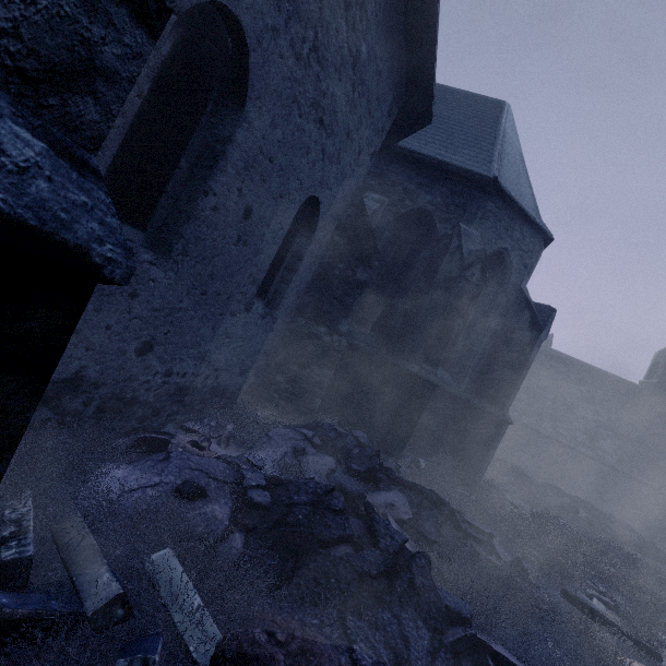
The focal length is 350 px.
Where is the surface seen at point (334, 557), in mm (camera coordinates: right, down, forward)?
(12, 1804, 2843)

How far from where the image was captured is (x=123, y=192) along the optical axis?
289 cm

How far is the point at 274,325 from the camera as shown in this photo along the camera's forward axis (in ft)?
21.0

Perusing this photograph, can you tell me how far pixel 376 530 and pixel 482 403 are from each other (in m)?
7.20

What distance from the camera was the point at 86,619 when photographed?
1.79 meters

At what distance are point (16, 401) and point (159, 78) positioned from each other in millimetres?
2986

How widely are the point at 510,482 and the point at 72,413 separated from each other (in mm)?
15217

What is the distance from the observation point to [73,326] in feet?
2.86

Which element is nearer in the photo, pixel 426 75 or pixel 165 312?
pixel 165 312

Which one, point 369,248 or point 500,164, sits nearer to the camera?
point 369,248

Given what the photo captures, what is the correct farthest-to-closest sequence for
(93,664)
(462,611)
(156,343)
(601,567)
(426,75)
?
(601,567)
(426,75)
(156,343)
(462,611)
(93,664)

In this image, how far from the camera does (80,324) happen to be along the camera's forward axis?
2.85m

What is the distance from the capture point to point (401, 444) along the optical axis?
295 inches

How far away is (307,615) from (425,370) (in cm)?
567

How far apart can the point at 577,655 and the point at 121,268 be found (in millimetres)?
5296

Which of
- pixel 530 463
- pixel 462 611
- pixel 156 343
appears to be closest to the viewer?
pixel 462 611

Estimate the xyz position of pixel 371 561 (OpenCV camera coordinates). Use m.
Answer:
(0.31, 1.84, 2.85)

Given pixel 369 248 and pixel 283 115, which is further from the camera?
pixel 369 248

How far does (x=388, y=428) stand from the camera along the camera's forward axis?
7400mm

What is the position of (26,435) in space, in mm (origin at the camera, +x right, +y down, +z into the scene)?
(-2531, 842, 2853)

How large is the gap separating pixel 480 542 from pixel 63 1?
6808 millimetres

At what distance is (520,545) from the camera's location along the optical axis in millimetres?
6859

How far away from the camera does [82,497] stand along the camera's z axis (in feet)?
8.83
